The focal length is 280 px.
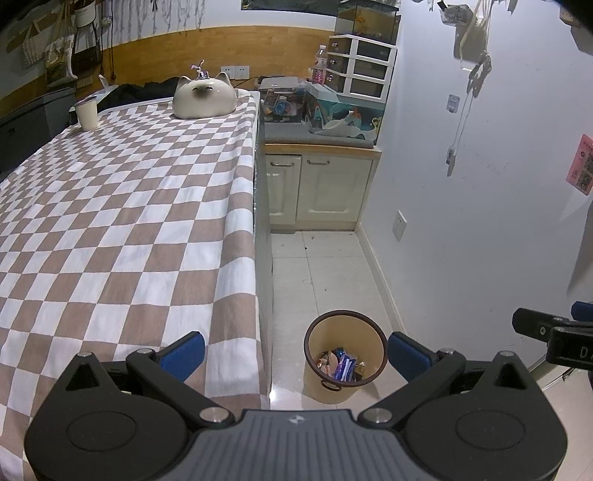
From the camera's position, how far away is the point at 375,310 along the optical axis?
3.898 feet

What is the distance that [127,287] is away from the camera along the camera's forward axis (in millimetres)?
224

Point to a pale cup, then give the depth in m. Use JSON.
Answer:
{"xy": [86, 113], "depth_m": 0.565}

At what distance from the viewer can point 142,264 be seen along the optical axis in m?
0.245

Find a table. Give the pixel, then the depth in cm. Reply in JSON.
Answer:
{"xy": [111, 222], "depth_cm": 29.0}

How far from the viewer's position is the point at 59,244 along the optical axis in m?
0.256

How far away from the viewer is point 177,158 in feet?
1.381

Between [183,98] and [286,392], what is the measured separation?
3.178ft

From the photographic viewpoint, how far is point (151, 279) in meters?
0.233

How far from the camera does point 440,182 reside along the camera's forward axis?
77.5 cm

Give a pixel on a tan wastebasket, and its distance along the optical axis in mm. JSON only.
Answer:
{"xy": [344, 365], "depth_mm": 834}

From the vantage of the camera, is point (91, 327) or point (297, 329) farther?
point (297, 329)

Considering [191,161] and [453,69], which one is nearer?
[191,161]

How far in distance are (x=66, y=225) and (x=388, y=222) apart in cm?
115.7

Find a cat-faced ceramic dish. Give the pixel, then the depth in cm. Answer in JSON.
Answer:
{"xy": [204, 97], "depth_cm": 57.7}

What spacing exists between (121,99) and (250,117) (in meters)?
1.027

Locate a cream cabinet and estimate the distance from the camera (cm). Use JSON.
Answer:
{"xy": [318, 192], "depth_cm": 134.1}

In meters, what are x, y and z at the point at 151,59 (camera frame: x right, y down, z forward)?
(-0.855, -1.252, 1.118)

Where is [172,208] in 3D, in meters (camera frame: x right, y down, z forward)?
(-0.153, -0.077, 0.315)

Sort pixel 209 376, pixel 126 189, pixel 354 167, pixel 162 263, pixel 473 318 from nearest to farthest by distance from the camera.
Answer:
1. pixel 209 376
2. pixel 162 263
3. pixel 126 189
4. pixel 473 318
5. pixel 354 167

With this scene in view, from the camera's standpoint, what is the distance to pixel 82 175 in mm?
386

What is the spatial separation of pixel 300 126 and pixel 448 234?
86.4 centimetres
